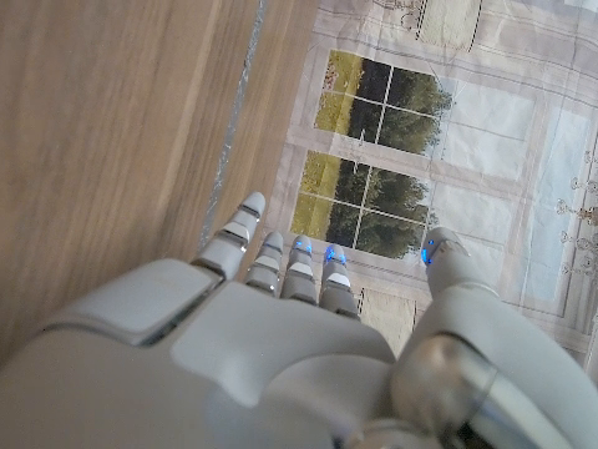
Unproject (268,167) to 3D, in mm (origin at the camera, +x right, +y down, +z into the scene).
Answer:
(-47, -85, 464)

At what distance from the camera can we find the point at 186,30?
0.18 metres

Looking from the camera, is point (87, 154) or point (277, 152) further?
point (277, 152)

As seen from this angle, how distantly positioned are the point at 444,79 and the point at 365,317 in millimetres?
454

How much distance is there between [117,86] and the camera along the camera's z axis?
0.471ft

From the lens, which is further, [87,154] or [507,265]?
[507,265]

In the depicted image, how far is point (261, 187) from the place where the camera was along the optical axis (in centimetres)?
45.0

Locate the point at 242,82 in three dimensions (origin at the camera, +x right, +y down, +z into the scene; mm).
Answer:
(-54, -128, 285)

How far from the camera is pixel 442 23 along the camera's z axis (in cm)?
52.9

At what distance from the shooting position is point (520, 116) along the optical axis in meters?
0.50

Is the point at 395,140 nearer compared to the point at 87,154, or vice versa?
the point at 87,154

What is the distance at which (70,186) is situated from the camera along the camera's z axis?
13.2cm

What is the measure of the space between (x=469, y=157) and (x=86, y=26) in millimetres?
569

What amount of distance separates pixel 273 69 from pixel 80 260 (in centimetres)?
30.9

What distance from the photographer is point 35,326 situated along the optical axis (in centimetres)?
13.1

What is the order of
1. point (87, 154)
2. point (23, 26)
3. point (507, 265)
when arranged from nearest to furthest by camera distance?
point (23, 26) < point (87, 154) < point (507, 265)

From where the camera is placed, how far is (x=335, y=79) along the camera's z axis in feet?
1.79

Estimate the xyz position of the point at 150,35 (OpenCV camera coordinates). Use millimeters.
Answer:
(-75, -89, 155)

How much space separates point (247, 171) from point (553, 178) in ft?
1.91

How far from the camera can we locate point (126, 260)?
0.18 m

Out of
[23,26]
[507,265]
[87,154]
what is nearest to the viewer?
[23,26]

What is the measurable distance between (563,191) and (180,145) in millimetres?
670

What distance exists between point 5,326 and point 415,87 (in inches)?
23.78
